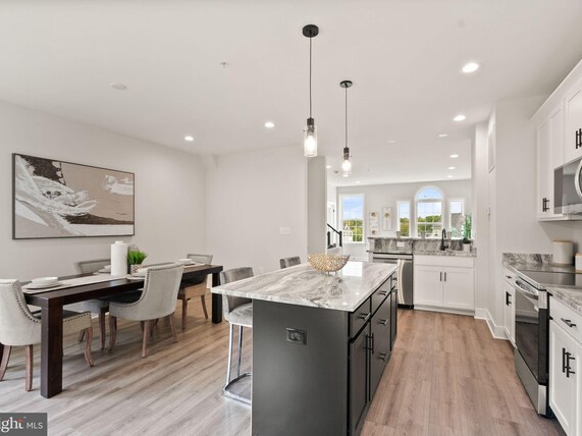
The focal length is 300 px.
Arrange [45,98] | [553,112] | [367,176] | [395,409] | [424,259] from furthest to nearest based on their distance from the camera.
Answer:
[367,176]
[424,259]
[45,98]
[553,112]
[395,409]

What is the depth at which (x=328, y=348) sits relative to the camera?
1.61m

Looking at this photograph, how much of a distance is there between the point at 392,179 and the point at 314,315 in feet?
27.7

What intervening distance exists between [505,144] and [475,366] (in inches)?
90.4

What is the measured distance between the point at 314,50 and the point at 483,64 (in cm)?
145

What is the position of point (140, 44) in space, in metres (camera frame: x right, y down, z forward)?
(-1.13, -1.30, 2.32)

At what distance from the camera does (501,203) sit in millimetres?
3183

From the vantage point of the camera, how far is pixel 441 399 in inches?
86.3

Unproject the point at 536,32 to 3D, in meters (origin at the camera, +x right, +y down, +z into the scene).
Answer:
(1.72, -1.30, 2.05)

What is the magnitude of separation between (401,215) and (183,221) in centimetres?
732

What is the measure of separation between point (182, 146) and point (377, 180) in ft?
20.4

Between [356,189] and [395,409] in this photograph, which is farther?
[356,189]

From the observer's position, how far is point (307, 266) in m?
2.97

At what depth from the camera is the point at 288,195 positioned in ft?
17.9

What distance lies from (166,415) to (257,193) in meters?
4.10

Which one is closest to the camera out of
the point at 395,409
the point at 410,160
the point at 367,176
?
the point at 395,409

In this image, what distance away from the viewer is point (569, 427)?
1.59 meters

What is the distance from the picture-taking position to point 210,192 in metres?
6.22

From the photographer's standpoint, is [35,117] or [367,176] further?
[367,176]

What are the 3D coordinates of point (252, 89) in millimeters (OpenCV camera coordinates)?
(-386, -1305, 3085)

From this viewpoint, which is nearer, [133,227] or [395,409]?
[395,409]

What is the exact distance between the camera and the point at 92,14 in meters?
2.01

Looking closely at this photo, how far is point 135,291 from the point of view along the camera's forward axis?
3610 millimetres
